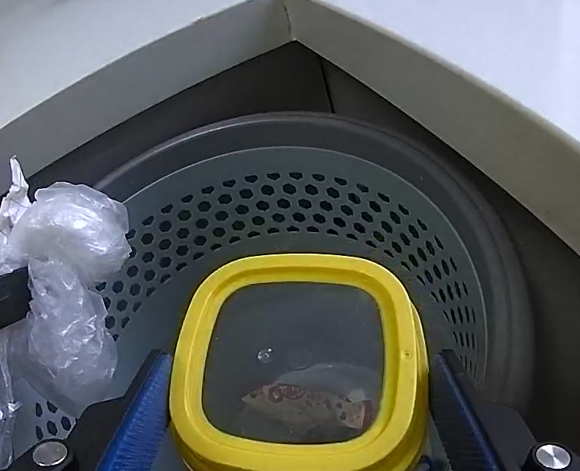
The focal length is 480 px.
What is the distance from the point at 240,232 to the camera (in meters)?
0.326

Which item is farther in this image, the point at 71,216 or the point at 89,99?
the point at 89,99

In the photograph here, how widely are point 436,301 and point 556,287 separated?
0.103m

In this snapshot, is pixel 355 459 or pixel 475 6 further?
pixel 475 6

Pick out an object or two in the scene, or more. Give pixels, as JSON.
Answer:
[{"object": "yellow-rimmed clear lid", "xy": [299, 365]}]

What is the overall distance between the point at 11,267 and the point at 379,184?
18.3 cm

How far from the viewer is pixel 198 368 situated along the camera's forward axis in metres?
0.118

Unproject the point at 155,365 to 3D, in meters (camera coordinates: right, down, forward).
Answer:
(-0.032, 0.031, 0.108)

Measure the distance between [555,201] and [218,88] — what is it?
0.208 metres

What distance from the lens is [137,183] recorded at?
0.282 meters

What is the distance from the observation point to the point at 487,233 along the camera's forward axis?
0.574 ft

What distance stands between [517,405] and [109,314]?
0.842 ft

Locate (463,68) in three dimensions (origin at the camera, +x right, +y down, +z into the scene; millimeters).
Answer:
(57, -56, 143)

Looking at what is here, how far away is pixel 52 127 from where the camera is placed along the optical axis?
0.786ft

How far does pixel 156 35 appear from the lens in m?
0.240

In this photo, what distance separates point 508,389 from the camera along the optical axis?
0.445 feet

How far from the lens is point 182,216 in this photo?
0.308 meters
